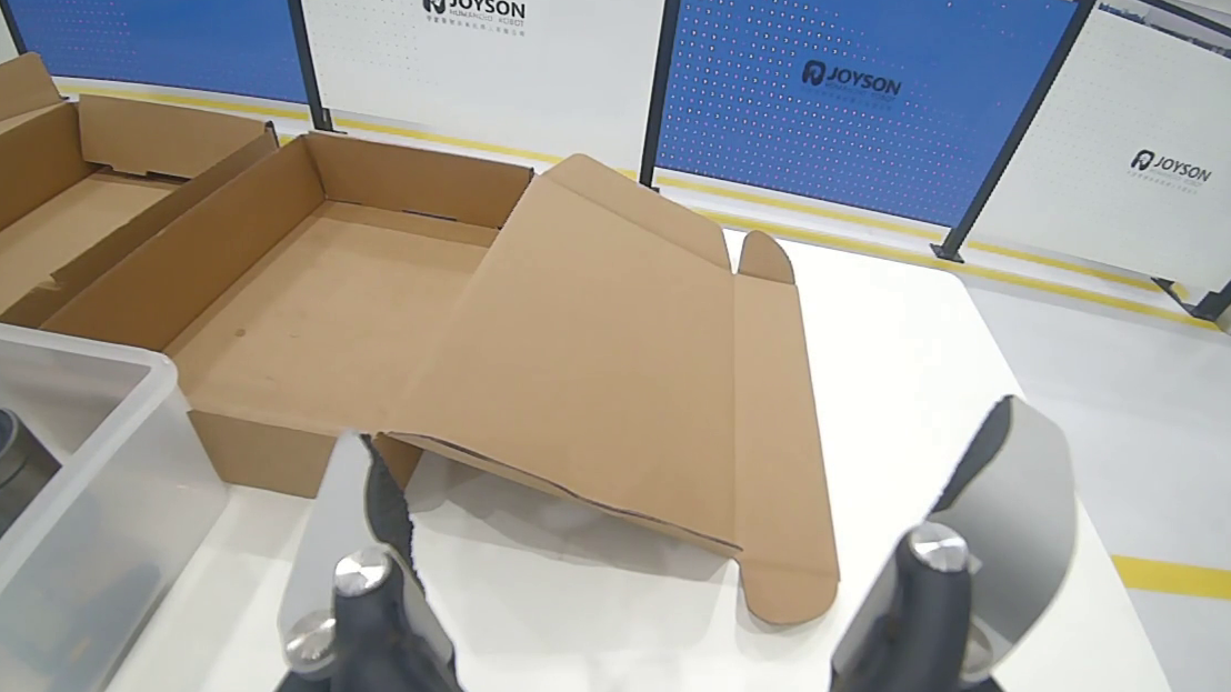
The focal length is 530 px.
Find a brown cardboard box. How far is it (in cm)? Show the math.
Position in the image: (594, 355)
Endpoints: (139, 248), (817, 426)
Size in pixels = √((817 − 139)² + (426 − 248)²) = 701 px
True size ≈ 48.1 cm
Distance = focal length × true size ÷ size in pixels = 530 × 48.1 ÷ 701 = 36.4 cm
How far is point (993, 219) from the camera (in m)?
2.401
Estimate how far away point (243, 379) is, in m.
0.343
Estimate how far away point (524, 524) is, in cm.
30.8
